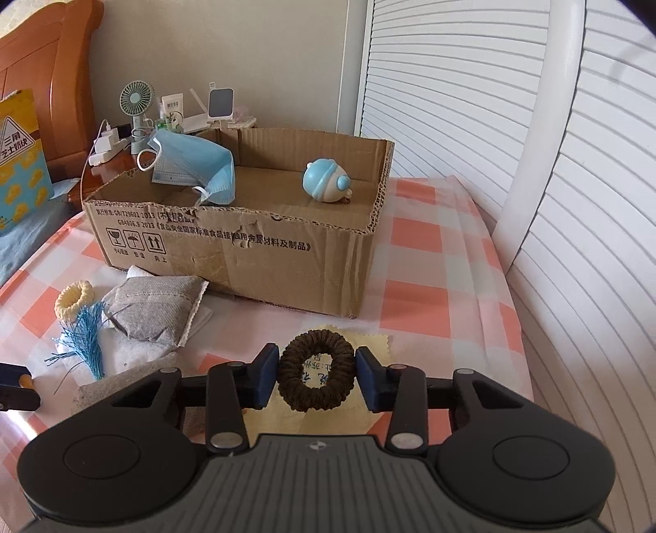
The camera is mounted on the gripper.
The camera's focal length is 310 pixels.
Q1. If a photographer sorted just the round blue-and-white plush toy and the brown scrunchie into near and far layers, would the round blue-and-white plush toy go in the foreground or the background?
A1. The background.

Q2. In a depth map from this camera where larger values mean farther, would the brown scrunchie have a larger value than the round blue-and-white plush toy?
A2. No.

